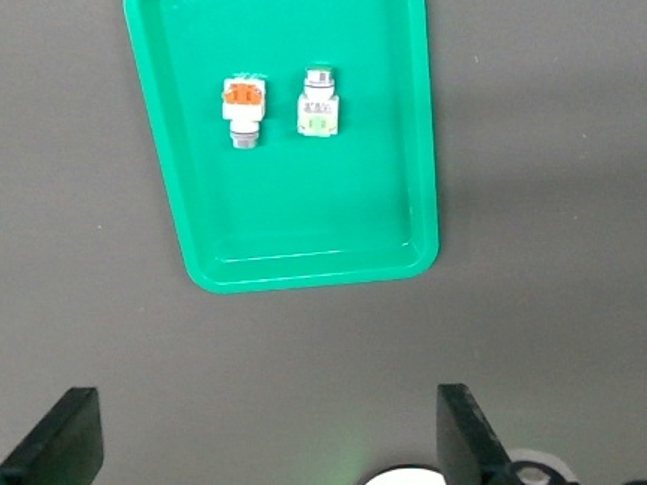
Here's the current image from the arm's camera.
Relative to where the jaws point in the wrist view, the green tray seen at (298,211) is 0.018 meters up.
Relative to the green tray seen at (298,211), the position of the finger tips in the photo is lower.
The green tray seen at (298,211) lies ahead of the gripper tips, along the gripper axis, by 0.448 meters.
